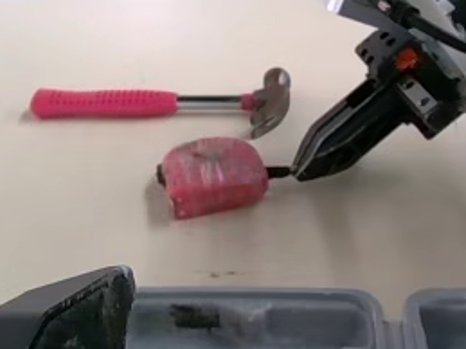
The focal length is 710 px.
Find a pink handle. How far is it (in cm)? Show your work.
Position in the image: (51, 103)
Edge pixels: (31, 103), (177, 103)
Apparent size = 177 − 31 = 146 px
Physical size ≈ 10.7 cm
Depth = focal length × physical size ÷ apparent size = 710 × 10.7 ÷ 146 = 52.0 cm
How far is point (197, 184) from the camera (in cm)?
39.4
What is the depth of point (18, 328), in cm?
7.1
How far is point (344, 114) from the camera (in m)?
0.400
